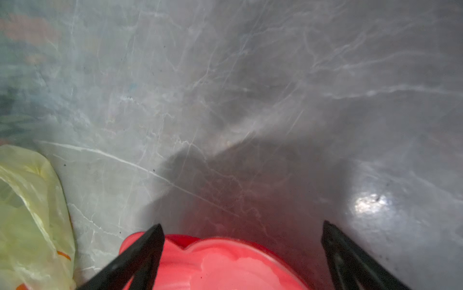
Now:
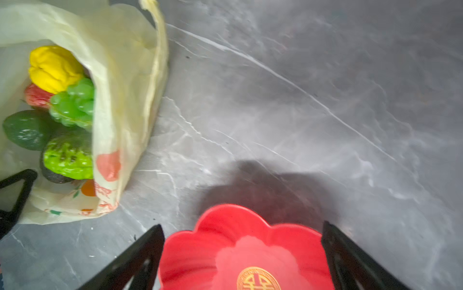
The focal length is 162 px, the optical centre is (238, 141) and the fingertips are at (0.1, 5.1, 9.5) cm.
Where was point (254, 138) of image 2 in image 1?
[133, 223]
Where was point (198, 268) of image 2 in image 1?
out of view
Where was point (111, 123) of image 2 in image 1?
out of view
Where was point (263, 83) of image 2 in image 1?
[116, 171]
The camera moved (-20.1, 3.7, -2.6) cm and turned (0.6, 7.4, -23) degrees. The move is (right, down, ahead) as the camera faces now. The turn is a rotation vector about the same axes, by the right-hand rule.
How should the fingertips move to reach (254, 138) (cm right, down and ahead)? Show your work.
Match in image 1: (133, 223)
Lens distortion: small
Without the rotation = (133, 223) rotated by (-0.6, -7.4, 23) degrees = (72, 177)
Disparity in x = 72 - 254 = -182 px
Pixels from centre = 72 - 238 = -166 px
Depth = (focal length × move right - pixels from centre × move ahead) / disparity = (162 × (-20.1) - (-166) × (-2.6)) / (-182) = (-3256.2 - 431.6) / (-182) = -3687.8 / (-182) = 20.3 cm
Right of the camera = (x - centre x) × depth / focal length = (254 - 238) × 20.3 / 162 = 2.0 cm
Down from the camera = (y - centre y) × depth / focal length = (138 - 141) × 20.3 / 162 = -0.4 cm
From the fingertips = (right, down, depth) - fingertips = (2.0, -0.4, 20.3) - (0.1, 5.1, 9.5) = (1.9, -5.5, 10.8) cm
Is that point where the fingertips would close? no
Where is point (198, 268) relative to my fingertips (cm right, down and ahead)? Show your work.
Match in image 1: out of view, so can't triangulate
Depth ≈ 22.3 cm
Right of the camera ≈ -5.5 cm
Down from the camera ≈ 16.3 cm
From the fingertips = (right, down, depth) - fingertips = (-5.5, 16.3, 22.3) - (0.1, 5.1, 9.5) = (-5.6, 11.2, 12.8) cm
Is that point where the fingertips would close? no
